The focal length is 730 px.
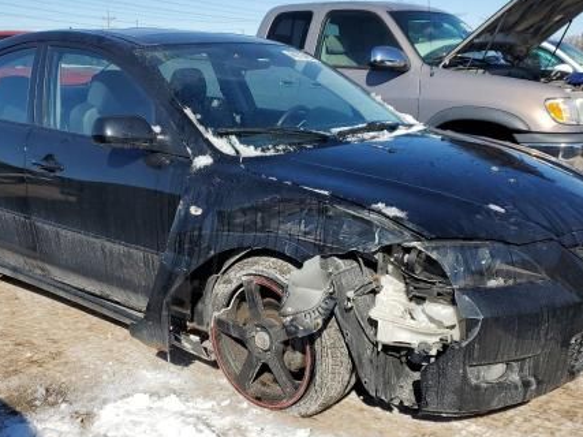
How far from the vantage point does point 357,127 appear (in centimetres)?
393

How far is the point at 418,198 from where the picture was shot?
9.55ft

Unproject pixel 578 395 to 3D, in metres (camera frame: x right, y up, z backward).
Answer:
(1.37, -0.84, -3.47)

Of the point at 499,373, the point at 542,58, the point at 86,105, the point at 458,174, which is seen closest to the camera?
the point at 499,373

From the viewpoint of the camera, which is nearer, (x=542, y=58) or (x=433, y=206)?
(x=433, y=206)

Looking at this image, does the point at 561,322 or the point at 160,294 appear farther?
the point at 160,294

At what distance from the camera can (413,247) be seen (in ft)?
9.06

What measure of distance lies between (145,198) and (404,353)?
1475 millimetres

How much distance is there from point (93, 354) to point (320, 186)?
182 cm

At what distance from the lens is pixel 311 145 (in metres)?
3.51

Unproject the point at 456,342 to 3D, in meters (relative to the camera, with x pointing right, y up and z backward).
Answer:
(0.61, -0.45, -2.68)

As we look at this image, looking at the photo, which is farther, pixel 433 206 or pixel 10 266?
pixel 10 266

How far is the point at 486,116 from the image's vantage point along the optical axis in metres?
6.19

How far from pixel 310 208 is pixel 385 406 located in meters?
1.05

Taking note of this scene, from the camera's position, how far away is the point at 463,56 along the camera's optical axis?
682cm

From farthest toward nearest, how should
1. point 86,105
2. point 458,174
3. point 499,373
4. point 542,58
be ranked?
point 542,58
point 86,105
point 458,174
point 499,373

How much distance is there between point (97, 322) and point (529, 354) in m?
2.72

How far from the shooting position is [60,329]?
14.4 feet

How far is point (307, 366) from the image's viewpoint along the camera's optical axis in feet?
10.1

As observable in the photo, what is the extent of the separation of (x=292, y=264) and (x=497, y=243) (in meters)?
0.83

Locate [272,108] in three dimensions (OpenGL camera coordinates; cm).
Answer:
(-10, 57, -383)

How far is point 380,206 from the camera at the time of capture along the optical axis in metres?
2.84

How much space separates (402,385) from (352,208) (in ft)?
2.34
